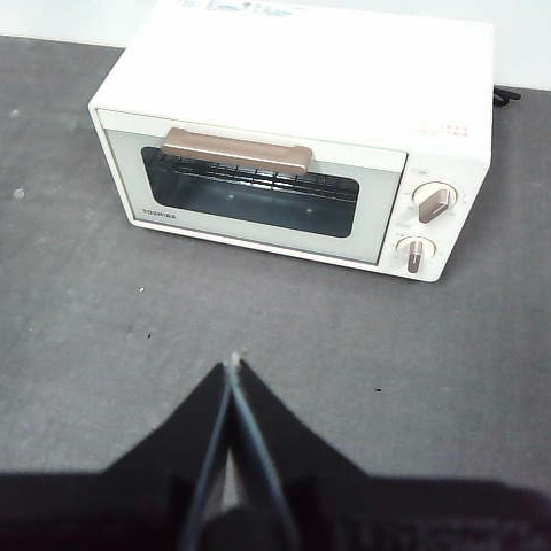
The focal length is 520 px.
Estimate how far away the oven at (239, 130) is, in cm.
45.9
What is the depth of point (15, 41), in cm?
90.0
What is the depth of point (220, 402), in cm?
10.4
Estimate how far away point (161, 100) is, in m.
0.478
